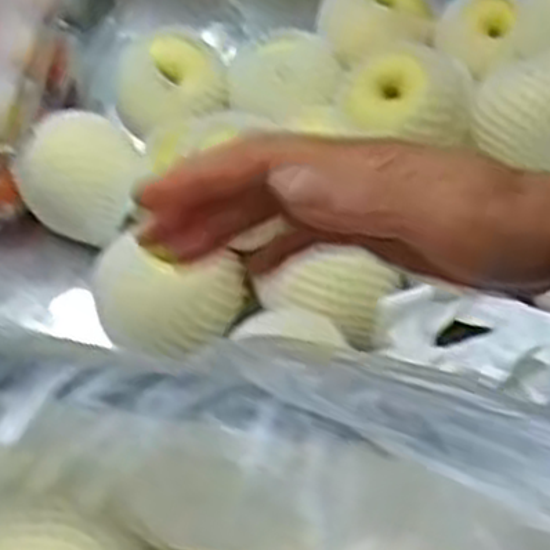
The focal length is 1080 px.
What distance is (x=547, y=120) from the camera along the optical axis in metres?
0.672

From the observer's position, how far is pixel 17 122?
0.814m

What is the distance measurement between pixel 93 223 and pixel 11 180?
0.074 m

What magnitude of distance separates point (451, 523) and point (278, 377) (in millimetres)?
74

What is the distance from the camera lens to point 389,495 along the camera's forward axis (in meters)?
0.341

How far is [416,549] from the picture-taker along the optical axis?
0.333 metres

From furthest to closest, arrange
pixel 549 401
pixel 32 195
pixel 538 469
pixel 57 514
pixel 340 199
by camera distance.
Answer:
pixel 32 195
pixel 549 401
pixel 57 514
pixel 340 199
pixel 538 469

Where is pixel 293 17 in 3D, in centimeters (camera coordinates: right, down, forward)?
(1.8, -24.2, 101.3)

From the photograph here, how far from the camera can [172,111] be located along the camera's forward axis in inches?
32.45

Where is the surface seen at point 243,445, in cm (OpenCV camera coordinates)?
(-1.0, 5.7, 36.4)

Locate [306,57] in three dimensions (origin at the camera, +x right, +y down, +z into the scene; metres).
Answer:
(0.025, -0.170, 0.843)

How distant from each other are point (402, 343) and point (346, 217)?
332 mm

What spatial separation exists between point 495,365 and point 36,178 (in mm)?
359

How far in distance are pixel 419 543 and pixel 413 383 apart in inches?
2.17

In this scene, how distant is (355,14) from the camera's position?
864 mm

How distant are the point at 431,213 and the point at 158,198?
0.102m

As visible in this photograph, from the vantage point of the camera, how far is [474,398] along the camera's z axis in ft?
1.161

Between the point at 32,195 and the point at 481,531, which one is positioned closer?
the point at 481,531

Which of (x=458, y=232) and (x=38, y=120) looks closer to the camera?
(x=458, y=232)

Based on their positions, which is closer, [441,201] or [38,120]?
[441,201]

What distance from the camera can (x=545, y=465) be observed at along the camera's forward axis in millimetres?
318

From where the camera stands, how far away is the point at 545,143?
0.675m

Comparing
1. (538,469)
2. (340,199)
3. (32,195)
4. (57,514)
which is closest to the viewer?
(538,469)
